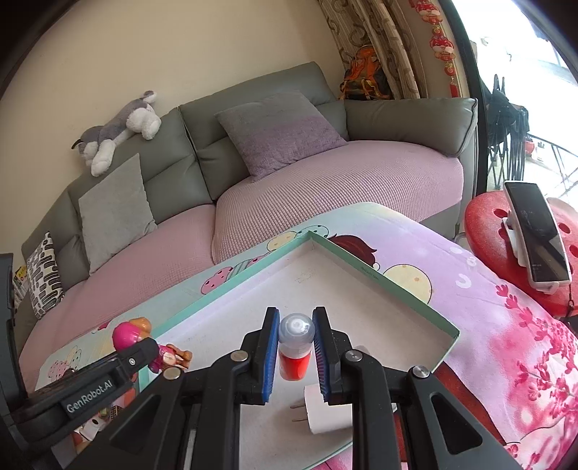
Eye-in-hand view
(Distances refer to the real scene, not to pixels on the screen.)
Operator: How far is point 247,363 located from point 108,274?
Robot: Around 79.0 cm.
Operator: How far is point 330,149 located from point 296,172?
Robot: Around 24.8 cm.
Operator: How far is point 219,150 located from point 423,152?
Robot: Around 78.8 cm.
Operator: Tell me: point 453,106 or point 330,149, which is nearer the camera?
Robot: Point 453,106.
Operator: distance from camera to point 247,363?
Robot: Around 7.5 cm.
Operator: How far away from the viewer does point 108,274 sit?
Robot: Around 56.8 cm.
